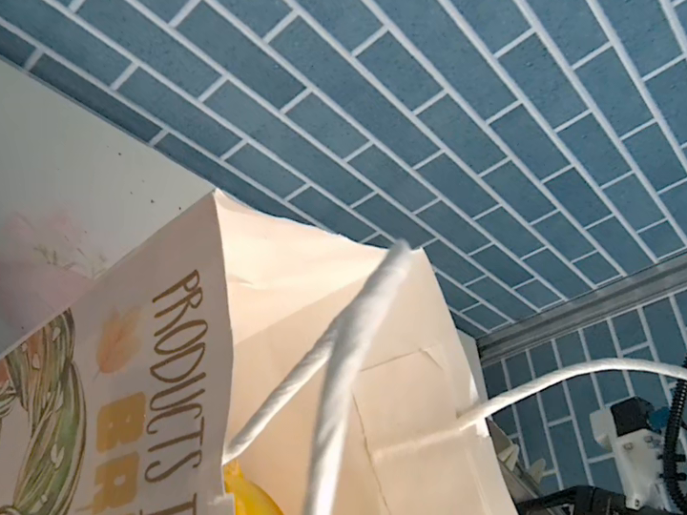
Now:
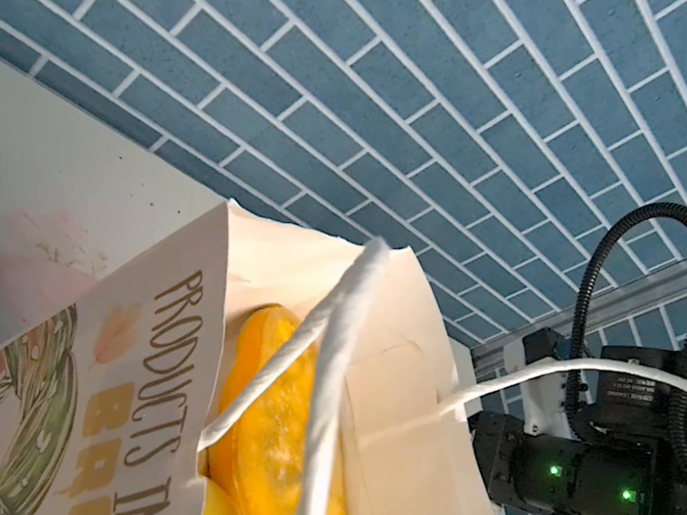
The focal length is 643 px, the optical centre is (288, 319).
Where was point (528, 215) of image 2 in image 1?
[537, 205]
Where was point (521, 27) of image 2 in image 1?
[533, 15]
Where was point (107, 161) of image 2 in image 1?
[106, 158]
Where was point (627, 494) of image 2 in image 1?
moved
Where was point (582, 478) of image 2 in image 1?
moved
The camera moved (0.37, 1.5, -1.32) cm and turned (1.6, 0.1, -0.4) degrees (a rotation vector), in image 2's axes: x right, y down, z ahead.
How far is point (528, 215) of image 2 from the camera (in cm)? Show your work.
In image 1: (537, 205)
Lens distortion: small, but non-square pixels can throw off triangulation
Estimated depth ≈ 77.4 cm
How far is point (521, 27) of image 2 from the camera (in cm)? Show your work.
In image 1: (533, 15)
Lens distortion: small, but non-square pixels can throw off triangulation
Estimated depth ≈ 55.0 cm
